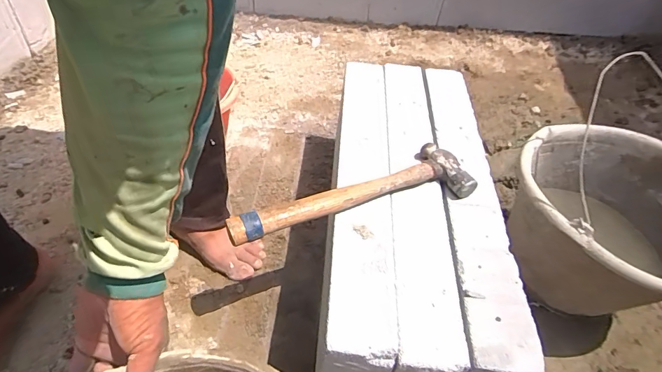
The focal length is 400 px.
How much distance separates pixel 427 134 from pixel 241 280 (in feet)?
1.28

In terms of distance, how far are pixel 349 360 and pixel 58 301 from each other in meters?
0.47

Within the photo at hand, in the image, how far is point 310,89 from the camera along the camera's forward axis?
3.518 feet

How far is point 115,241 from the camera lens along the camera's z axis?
0.32 m

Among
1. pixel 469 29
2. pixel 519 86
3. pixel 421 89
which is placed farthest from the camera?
pixel 469 29

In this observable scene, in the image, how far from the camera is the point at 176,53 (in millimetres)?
251

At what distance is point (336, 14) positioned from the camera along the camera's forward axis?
126.6 centimetres

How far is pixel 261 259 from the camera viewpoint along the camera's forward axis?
0.68m

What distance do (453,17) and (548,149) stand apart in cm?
74.1

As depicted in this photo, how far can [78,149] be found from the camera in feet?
0.93

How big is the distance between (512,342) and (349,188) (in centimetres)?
25.0

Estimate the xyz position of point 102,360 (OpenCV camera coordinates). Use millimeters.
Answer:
(-232, 177, 377)

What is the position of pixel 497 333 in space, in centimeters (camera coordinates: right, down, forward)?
(17.6, 15.9, 43.9)

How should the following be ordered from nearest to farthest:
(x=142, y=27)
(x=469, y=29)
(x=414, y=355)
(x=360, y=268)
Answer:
(x=142, y=27)
(x=414, y=355)
(x=360, y=268)
(x=469, y=29)

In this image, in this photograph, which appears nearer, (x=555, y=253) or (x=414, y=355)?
(x=414, y=355)

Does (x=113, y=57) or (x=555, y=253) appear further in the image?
(x=555, y=253)

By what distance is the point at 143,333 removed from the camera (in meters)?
0.33

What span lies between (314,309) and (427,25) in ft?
3.34

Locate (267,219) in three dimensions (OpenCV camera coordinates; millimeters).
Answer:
(-79, 42, 479)

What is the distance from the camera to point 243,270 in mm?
651

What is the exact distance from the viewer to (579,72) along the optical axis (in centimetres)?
119.5

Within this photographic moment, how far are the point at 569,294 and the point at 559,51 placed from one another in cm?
89.7

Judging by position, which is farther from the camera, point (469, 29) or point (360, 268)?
point (469, 29)
